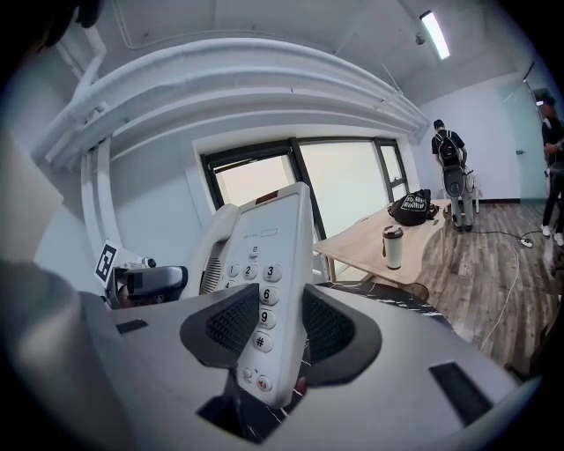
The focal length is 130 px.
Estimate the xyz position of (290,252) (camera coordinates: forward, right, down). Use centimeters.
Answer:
(11.5, 0.7, 2.6)

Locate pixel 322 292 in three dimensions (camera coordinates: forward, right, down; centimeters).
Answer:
(9.2, 3.0, 5.4)

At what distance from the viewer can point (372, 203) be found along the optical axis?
1.823m

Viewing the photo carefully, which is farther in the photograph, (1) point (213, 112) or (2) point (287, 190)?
(1) point (213, 112)

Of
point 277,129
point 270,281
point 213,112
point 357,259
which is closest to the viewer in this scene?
point 270,281

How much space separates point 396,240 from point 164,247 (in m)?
1.283

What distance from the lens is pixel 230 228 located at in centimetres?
15.4

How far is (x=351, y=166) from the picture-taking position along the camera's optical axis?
1682 mm

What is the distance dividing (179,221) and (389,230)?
116.8 centimetres

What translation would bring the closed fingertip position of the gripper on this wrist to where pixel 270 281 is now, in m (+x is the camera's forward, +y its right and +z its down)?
(0.005, -0.003, -0.001)

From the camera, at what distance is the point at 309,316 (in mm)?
94

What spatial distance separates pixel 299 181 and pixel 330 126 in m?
0.702

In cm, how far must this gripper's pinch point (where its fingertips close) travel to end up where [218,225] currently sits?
9.3

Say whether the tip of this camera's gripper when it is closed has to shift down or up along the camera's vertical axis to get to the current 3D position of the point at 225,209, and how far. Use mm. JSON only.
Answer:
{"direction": "up", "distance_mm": 69}

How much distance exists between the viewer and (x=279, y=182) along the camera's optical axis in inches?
52.94

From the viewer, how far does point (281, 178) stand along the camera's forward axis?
4.432 feet

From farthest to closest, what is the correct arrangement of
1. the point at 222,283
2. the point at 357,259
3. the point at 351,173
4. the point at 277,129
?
the point at 351,173 > the point at 277,129 > the point at 357,259 > the point at 222,283

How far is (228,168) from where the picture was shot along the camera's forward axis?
1.123 meters

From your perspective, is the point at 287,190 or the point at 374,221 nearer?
the point at 287,190

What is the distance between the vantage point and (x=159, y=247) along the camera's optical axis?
27.80 inches

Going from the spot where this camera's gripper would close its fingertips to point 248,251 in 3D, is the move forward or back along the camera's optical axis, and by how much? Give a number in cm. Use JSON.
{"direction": "forward", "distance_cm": 2.7}

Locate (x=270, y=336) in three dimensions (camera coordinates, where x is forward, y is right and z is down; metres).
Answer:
(0.096, -0.010, 0.100)

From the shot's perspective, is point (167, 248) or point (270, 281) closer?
point (270, 281)

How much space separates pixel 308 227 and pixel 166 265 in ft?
3.442

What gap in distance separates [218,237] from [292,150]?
1392 mm

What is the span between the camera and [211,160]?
3.475ft

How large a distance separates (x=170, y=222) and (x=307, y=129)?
4.765ft
